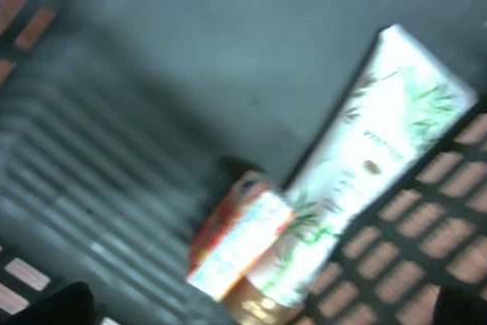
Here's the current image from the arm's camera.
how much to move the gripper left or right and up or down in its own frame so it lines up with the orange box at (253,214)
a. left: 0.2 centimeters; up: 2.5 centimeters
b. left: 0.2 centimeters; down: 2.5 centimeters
b. left: 0.2 centimeters; down: 2.5 centimeters
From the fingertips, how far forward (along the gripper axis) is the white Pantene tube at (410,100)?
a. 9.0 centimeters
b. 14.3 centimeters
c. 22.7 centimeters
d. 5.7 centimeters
b. 14.3 centimeters
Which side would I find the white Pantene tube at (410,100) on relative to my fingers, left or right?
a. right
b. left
a. right
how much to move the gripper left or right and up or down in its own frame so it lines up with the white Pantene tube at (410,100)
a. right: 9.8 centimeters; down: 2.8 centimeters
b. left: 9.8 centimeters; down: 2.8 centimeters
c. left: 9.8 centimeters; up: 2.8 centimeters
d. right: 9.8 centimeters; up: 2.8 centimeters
d. right: 9.8 centimeters; up: 2.8 centimeters
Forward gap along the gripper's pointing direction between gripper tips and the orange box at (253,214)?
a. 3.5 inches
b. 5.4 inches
a. 3.5 inches
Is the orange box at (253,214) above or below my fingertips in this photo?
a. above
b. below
a. above
